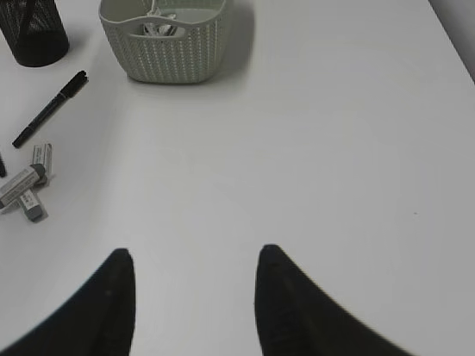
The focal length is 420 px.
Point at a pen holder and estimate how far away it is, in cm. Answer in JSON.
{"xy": [31, 35], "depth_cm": 55.3}
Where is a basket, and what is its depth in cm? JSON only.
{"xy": [169, 47], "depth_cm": 48.0}
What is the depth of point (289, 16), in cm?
61.0
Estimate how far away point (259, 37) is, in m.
0.59
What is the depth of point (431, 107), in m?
0.48
